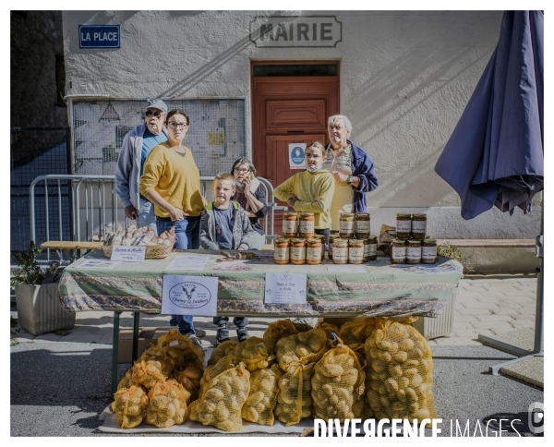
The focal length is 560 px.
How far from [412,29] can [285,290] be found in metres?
5.56

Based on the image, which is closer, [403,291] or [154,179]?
[403,291]

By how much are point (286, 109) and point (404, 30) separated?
197 centimetres

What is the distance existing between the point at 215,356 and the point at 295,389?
2.31ft

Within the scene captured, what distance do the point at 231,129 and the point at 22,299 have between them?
3.67 metres

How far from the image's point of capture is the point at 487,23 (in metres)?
7.82

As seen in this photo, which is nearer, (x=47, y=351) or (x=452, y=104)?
(x=47, y=351)

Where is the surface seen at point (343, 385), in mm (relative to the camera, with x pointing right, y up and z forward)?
(420, -1031, 3582)

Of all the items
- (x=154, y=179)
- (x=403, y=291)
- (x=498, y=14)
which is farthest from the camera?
(x=498, y=14)

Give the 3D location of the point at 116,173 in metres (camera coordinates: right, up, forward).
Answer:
(-1.61, 0.51, 5.67)

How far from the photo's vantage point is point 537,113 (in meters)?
3.84

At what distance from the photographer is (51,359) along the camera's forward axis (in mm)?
4910

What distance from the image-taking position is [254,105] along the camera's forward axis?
8.16 meters

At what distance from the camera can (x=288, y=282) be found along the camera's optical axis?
12.0 ft

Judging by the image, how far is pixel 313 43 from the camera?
25.5ft

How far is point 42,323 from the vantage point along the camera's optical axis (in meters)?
5.56

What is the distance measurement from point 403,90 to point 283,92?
5.55 ft

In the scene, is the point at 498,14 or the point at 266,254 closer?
the point at 266,254

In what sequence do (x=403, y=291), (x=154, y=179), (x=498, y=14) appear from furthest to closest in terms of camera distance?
(x=498, y=14), (x=154, y=179), (x=403, y=291)

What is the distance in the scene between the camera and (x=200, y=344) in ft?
16.7

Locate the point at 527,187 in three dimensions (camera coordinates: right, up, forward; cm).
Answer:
(179, 25, 402)

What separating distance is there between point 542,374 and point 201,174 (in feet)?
17.0

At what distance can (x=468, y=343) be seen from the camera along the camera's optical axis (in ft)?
17.4
